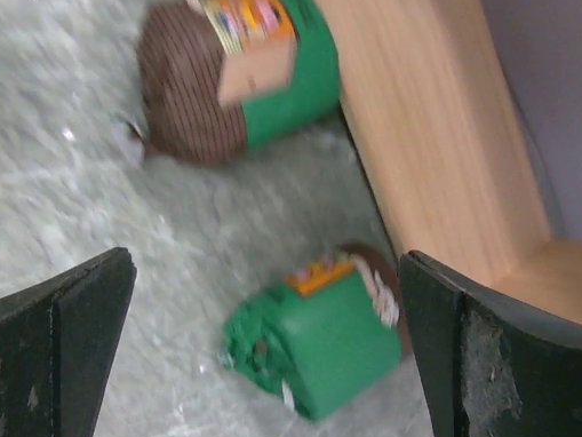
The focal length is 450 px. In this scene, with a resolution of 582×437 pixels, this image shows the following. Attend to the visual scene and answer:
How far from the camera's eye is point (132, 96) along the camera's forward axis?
1.198ft

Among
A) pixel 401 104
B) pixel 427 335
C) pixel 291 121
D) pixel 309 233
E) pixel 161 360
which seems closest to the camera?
pixel 427 335

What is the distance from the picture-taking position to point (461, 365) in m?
0.10

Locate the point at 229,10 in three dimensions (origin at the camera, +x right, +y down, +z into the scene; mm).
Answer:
(-42, -142, 301)

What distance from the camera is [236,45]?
29.7 centimetres

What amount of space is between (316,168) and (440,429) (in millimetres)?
348

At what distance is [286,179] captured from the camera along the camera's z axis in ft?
1.41

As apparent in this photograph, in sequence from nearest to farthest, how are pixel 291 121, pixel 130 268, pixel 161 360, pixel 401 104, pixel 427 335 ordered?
1. pixel 427 335
2. pixel 130 268
3. pixel 291 121
4. pixel 161 360
5. pixel 401 104

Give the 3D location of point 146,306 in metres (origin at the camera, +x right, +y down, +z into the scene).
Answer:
(-0.119, 0.072, 0.371)

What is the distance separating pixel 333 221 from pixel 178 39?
0.778 feet

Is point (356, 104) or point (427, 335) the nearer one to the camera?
point (427, 335)

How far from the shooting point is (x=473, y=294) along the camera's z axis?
0.326 ft

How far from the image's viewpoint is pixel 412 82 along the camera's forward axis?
416 millimetres

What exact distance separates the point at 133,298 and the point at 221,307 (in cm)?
7.7

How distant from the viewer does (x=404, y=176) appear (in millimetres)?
411

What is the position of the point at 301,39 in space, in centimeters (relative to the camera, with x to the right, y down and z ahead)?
(0.7, -12.9, 31.9)

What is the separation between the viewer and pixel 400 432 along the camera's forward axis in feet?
1.63

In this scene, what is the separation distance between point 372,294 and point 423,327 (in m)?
0.24

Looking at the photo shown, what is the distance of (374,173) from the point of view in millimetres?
402

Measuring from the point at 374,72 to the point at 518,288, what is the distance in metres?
0.25

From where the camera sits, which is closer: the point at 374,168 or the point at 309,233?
the point at 374,168

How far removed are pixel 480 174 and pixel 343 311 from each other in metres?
0.22

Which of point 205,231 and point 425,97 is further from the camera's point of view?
point 425,97
